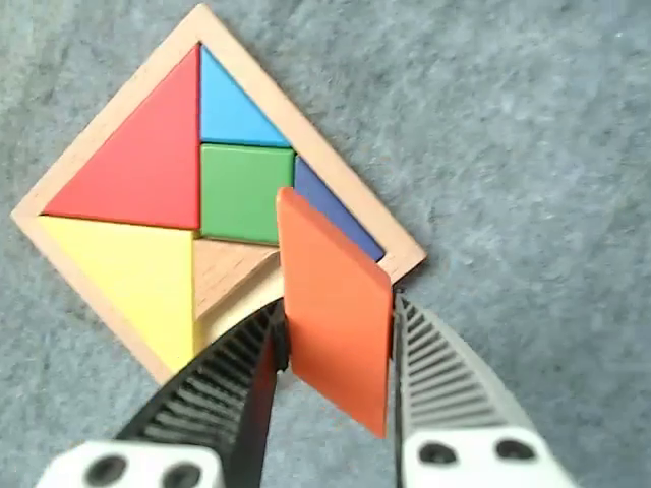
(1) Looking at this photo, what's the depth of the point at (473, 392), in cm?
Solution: about 8.8 centimetres
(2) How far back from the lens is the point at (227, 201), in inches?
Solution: about 6.7 inches
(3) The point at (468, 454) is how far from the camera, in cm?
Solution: about 7.2 centimetres
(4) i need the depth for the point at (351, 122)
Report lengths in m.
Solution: about 0.167 metres
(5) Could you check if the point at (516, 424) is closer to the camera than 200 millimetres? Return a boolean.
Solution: true
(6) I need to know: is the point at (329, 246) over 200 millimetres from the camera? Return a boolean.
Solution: false
